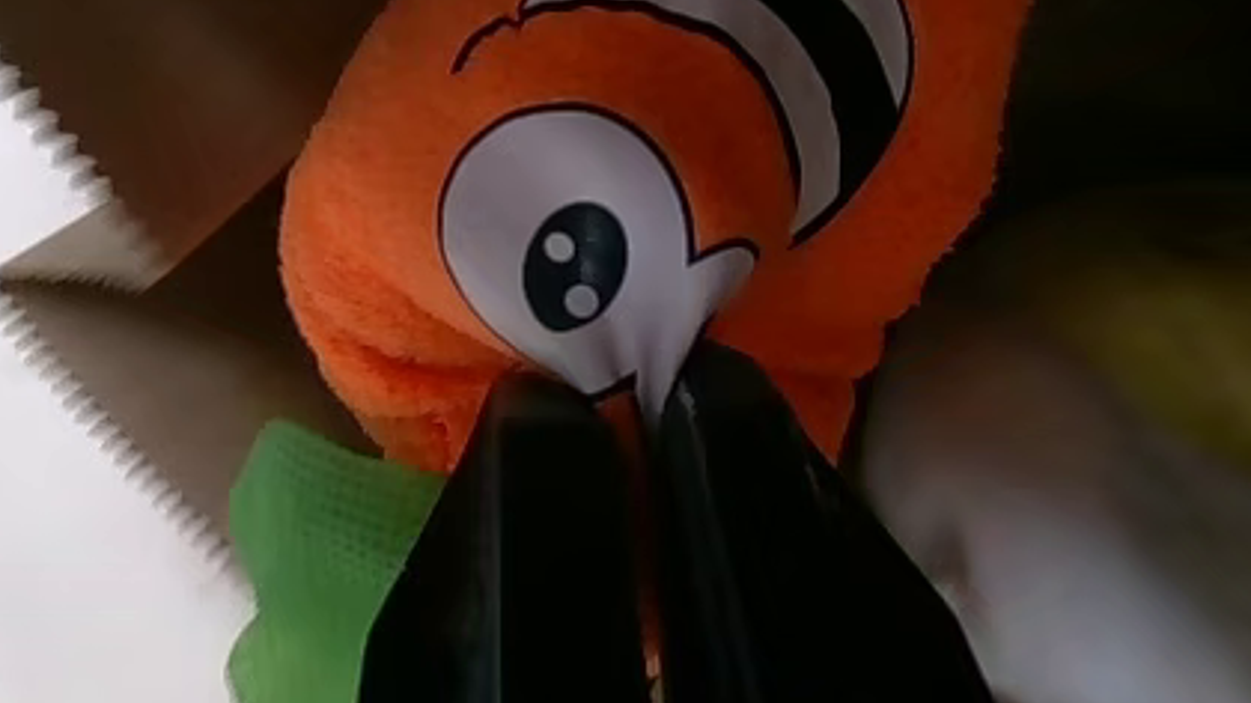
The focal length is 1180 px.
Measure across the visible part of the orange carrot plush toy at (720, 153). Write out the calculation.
Actual size ≈ 5.9 cm
Opposite edges: (347, 73), (976, 209)
Size in pixels = √((976 − 347)² + (209 − 73)²) = 644 px
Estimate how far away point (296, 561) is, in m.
0.105
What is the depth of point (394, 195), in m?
0.089
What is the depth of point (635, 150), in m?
0.084
